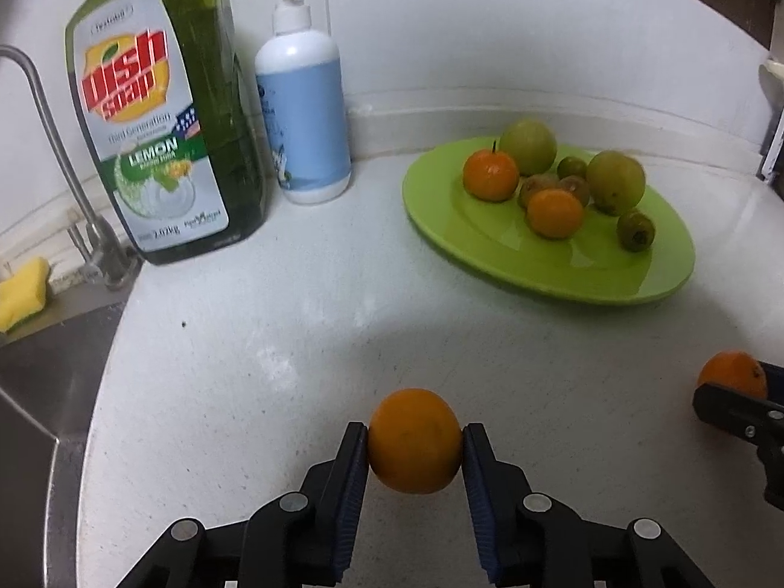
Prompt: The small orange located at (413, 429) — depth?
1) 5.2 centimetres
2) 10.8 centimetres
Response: 2)

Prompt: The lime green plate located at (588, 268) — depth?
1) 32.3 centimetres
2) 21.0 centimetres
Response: 2)

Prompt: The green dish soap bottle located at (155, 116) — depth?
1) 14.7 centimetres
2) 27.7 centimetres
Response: 1)

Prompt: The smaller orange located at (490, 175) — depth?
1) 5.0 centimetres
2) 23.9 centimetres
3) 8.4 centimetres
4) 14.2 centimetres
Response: 2)

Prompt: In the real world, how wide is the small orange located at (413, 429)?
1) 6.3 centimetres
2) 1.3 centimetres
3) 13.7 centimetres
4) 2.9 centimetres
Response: 4)

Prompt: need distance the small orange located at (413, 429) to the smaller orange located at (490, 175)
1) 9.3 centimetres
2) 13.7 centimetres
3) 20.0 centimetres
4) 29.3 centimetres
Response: 3)

